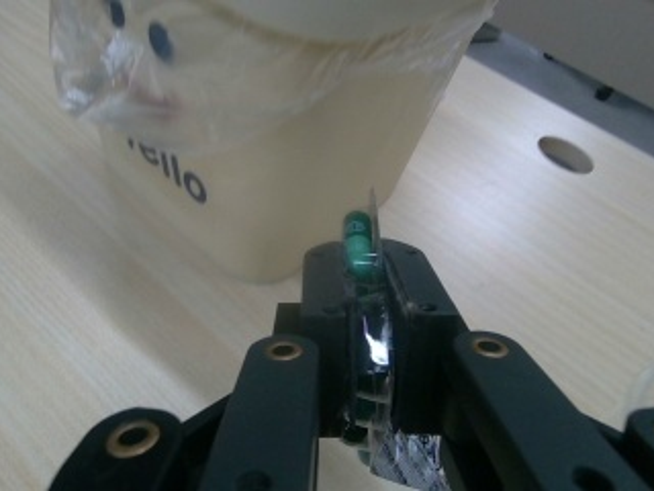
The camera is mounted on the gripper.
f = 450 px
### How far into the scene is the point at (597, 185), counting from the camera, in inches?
14.0in

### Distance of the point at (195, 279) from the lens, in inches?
8.6in

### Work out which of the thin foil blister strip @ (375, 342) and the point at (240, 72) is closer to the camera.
the thin foil blister strip @ (375, 342)

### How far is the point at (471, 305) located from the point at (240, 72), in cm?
17.6cm

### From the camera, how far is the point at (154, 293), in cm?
20.7cm

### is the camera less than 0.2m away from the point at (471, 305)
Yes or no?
no

